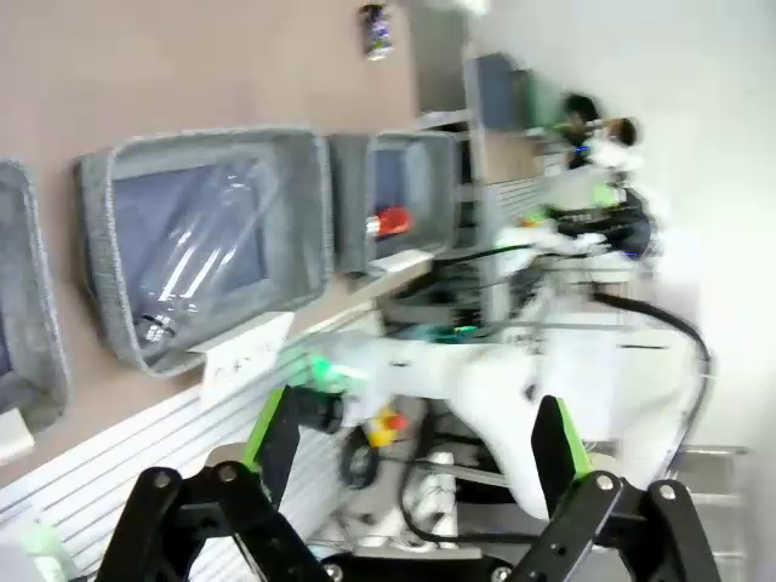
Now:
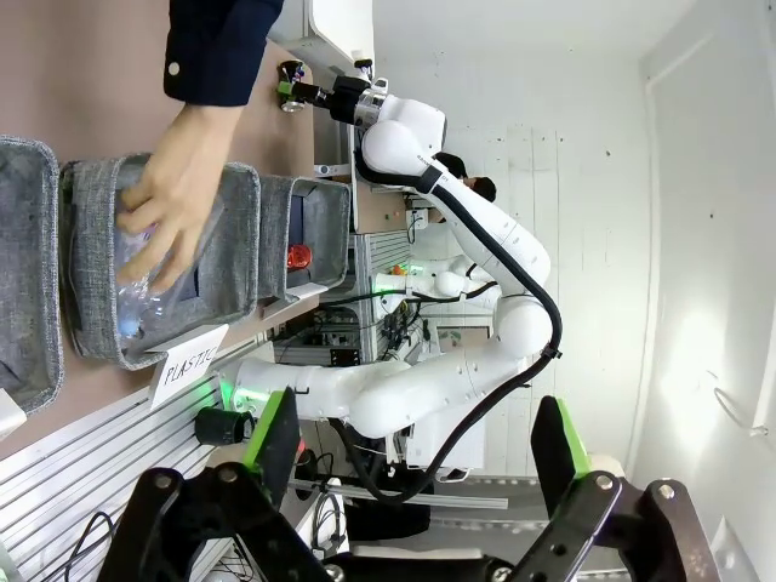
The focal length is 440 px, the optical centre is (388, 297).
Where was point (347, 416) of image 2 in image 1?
[449, 399]
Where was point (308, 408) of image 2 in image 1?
[409, 383]
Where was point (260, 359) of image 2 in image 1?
[361, 331]
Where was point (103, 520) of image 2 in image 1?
hidden
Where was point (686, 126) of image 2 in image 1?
out of view
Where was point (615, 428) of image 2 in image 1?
[747, 398]
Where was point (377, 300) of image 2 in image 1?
[501, 256]
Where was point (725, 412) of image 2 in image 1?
out of view
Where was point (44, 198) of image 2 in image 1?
[28, 210]
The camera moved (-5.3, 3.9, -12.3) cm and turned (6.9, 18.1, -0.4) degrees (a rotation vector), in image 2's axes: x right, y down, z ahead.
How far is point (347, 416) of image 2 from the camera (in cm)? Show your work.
Match in image 1: (449, 399)
Lens distortion: small
Corrected for the turn = (449, 399) rotated by (-6.9, -18.1, 0.4) degrees = (307, 458)
Parallax in y = 458 - 416 = 42 px
Pixels from centre = 458 - 297 = 161 px
Depth = (focal length * move down - pixels from centre * move ahead) / parallax = (440 * 3.9 - 161 * (-12.3)) / 42 = (1716 - (-1980.3)) / 42 = 3696.3 / 42 = 88.0 cm
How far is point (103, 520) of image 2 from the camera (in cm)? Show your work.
Match in image 1: hidden, so can't triangulate
Depth by eye: about 53.5 cm
